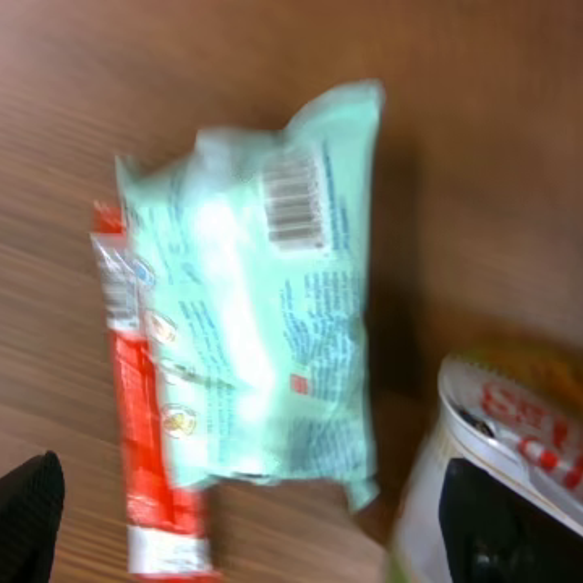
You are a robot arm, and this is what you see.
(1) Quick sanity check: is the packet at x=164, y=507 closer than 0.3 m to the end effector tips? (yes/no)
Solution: Yes
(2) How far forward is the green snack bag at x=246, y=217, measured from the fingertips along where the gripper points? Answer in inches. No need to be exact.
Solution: 2 in
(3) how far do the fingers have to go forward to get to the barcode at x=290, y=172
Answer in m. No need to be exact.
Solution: 0.06 m
